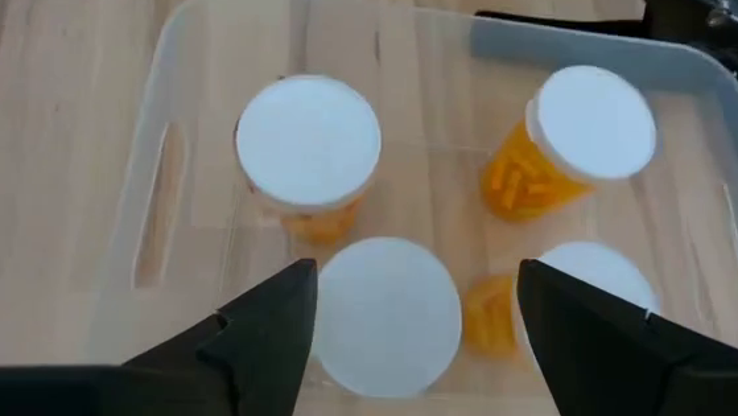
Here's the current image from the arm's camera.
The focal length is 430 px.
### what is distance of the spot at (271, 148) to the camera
13.6 centimetres.

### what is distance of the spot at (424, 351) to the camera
12.4 centimetres.

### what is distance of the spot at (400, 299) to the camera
12.7 centimetres.

